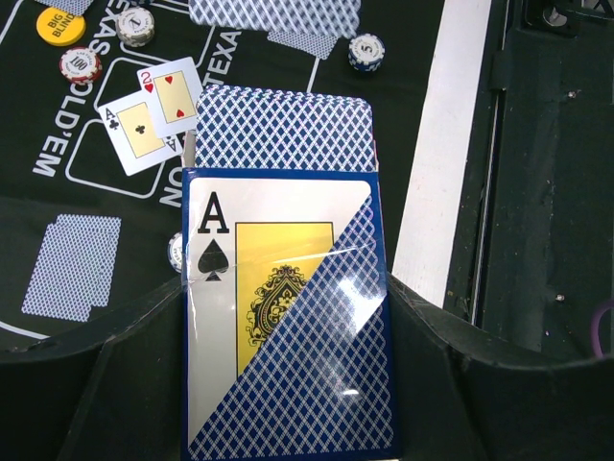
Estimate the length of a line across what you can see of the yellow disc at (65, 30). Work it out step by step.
Actual size ≈ 5.3 cm
Edges: (37, 20), (81, 36)
Size in the image = √((81 − 37)² + (36 − 20)²) = 47 px
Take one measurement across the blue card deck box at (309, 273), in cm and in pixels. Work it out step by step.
Actual size ≈ 6.3 cm
Edges: (182, 273), (386, 273)
Size in the image = 386 − 182 = 204 px
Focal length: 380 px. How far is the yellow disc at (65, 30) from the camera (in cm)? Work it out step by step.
Depth = focal length × actual size ÷ size in the image = 380 × 5.3 ÷ 47 = 42.9 cm
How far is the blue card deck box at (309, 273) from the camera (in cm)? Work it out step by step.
Depth = focal length × actual size ÷ size in the image = 380 × 6.3 ÷ 204 = 11.7 cm
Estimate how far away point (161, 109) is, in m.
0.404
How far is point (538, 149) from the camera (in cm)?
42.3
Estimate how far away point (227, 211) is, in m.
0.117
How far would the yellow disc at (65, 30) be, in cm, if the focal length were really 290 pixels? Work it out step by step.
Depth = focal length × actual size ÷ size in the image = 290 × 5.3 ÷ 47 = 32.7 cm
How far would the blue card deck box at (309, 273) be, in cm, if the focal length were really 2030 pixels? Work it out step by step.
Depth = focal length × actual size ÷ size in the image = 2030 × 6.3 ÷ 204 = 62.7 cm
